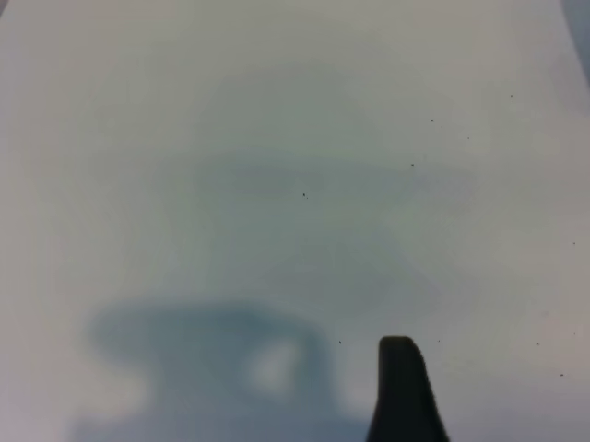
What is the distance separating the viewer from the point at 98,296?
0.202 metres

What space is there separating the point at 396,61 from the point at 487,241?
10.5 centimetres

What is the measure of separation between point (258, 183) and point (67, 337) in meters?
0.104

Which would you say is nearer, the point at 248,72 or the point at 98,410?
the point at 98,410

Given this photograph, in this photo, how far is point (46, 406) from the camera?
0.608ft

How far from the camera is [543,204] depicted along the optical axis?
23.3 centimetres

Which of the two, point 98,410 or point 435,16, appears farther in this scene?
point 435,16

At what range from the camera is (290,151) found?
0.235 metres

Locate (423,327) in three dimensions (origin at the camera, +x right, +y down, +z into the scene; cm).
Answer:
(5.2, 5.0, 20.3)

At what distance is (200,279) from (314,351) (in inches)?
2.27

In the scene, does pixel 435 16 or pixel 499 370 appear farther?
pixel 435 16

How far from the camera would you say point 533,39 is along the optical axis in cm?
26.5

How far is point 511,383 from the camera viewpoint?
0.195m

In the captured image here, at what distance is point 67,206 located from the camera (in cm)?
21.8

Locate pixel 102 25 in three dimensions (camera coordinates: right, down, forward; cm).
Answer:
(-10.4, -9.7, 25.3)

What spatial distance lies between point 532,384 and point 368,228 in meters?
0.093

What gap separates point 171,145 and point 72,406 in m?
0.120

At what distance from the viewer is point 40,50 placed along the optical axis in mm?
245

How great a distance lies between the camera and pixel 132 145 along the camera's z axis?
0.231m

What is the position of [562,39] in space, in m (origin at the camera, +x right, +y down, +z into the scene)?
(0.145, -0.094, 0.266)

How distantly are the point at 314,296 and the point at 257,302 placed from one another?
0.025m
